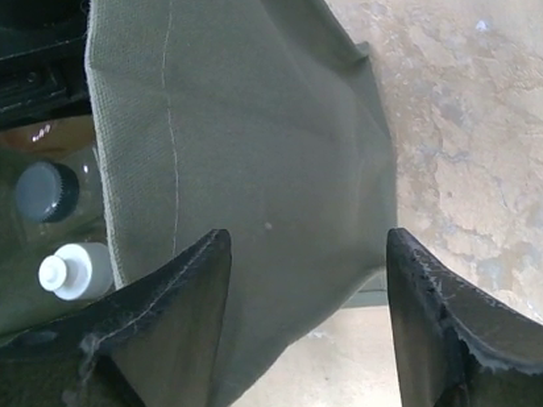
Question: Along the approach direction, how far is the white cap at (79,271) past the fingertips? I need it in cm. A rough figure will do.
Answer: approx. 6 centimeters

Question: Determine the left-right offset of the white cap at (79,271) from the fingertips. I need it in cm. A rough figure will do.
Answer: 13 centimeters left

